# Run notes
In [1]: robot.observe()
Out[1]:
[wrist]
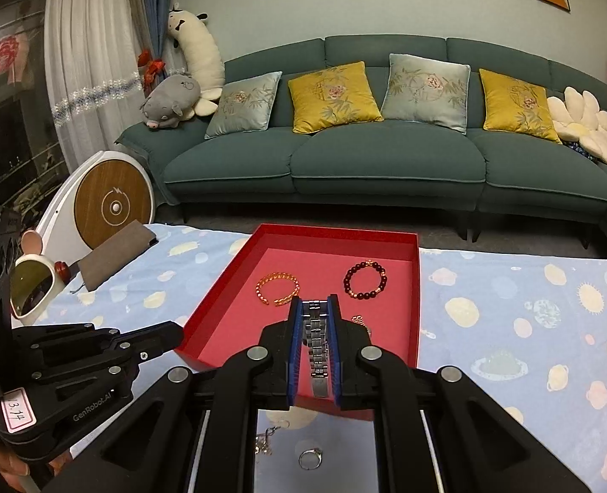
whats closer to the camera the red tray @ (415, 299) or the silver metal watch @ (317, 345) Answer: silver metal watch
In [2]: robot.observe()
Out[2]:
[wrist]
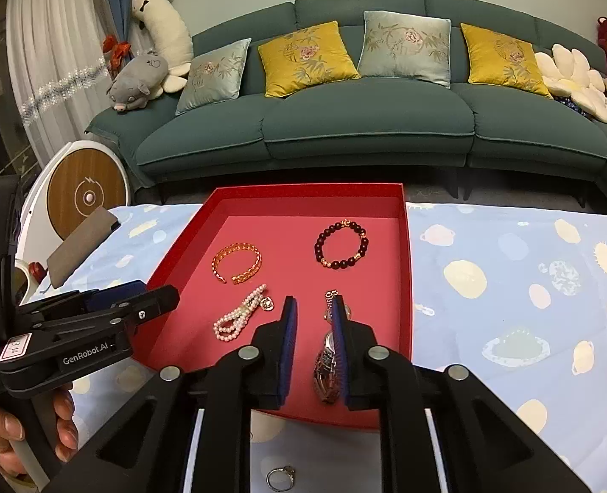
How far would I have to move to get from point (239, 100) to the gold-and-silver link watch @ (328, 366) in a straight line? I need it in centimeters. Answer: 115.4
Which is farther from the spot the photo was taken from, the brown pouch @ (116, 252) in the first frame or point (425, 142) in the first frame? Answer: point (425, 142) in the first frame
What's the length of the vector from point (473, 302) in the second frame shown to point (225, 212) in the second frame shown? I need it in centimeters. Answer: 32.6
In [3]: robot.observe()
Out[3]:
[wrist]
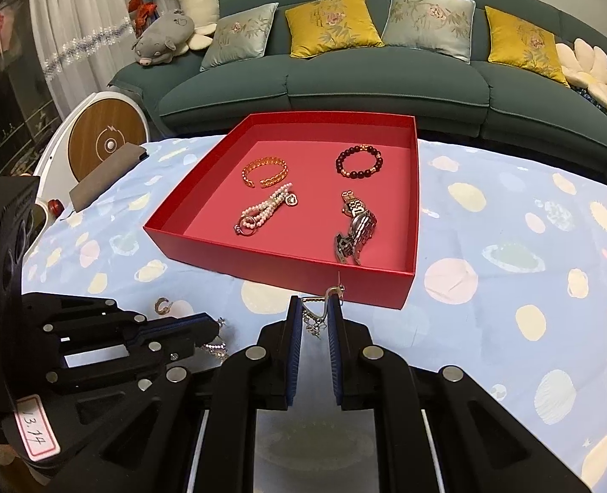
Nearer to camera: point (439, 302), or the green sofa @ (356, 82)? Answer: point (439, 302)
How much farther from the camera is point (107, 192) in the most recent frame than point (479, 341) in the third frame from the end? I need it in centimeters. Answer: 16.3
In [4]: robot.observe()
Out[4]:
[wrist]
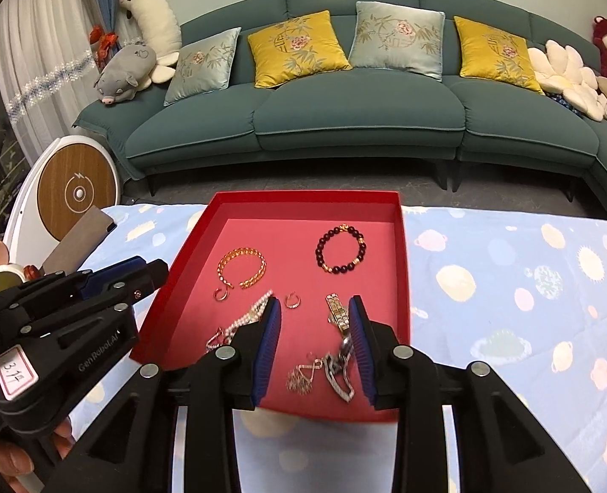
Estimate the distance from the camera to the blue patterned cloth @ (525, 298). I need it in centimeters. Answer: 21.0
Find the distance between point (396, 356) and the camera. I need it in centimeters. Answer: 7.5
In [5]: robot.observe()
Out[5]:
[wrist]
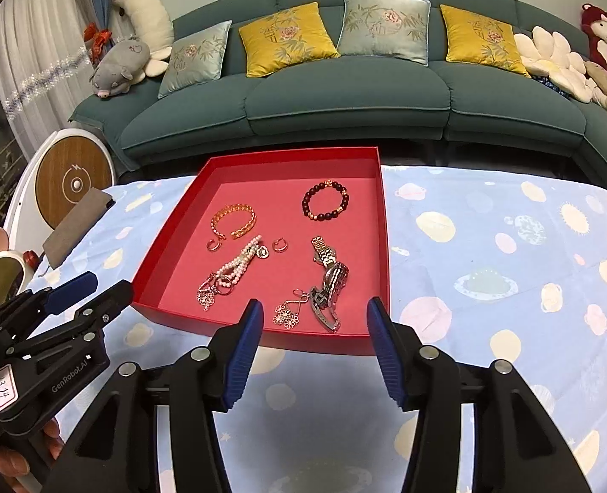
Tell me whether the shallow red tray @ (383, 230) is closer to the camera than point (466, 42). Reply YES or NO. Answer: YES.
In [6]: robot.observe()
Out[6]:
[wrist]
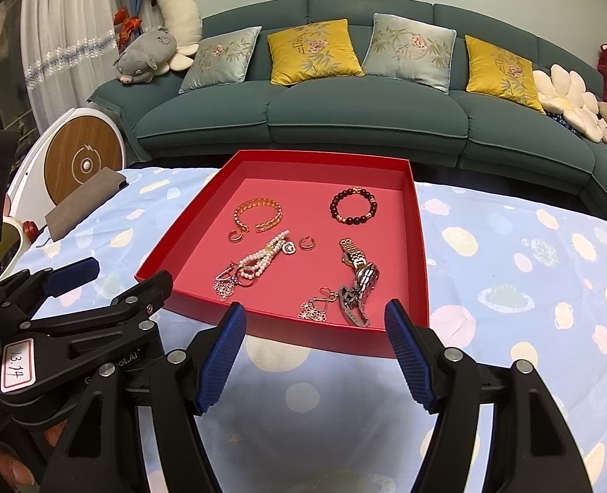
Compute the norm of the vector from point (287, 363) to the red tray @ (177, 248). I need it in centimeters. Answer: 16.5
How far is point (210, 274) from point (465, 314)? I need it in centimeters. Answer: 25.5
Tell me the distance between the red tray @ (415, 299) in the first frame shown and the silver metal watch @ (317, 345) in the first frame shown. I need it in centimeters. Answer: 19.3
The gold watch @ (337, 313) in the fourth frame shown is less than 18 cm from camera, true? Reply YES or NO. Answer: NO.
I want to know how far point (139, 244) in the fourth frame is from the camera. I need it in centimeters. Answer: 37.7
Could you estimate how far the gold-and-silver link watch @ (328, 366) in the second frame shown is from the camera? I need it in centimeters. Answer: 18.4
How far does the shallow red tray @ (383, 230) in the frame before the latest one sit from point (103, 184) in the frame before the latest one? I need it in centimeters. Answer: 131.3
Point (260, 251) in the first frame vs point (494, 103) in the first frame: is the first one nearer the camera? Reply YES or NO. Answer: YES.
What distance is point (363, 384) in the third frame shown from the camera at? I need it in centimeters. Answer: 7.0
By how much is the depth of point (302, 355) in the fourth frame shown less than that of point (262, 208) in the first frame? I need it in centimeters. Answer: 118.2
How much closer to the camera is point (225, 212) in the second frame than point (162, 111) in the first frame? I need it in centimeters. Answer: 70.0
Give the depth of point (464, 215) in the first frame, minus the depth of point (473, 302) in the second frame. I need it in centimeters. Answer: 71.3
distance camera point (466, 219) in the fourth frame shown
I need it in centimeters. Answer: 30.0
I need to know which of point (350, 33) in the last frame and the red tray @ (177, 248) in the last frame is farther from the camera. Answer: point (350, 33) in the last frame
